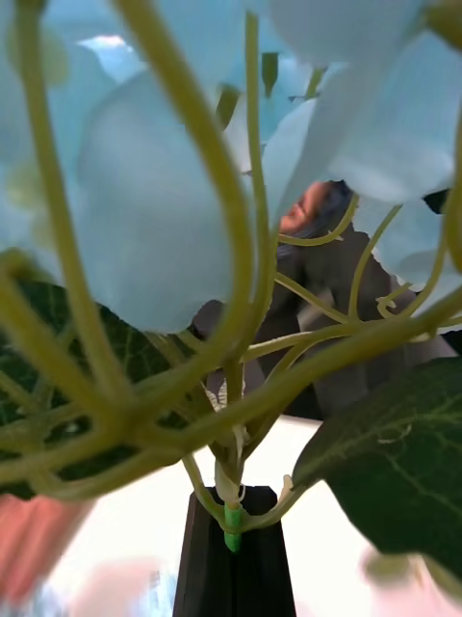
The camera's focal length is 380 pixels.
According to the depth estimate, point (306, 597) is 0.391m from the camera.
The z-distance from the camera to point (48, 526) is 0.657m.
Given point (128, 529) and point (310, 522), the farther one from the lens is point (128, 529).
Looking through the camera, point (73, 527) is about 0.654m away.
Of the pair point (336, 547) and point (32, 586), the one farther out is point (32, 586).
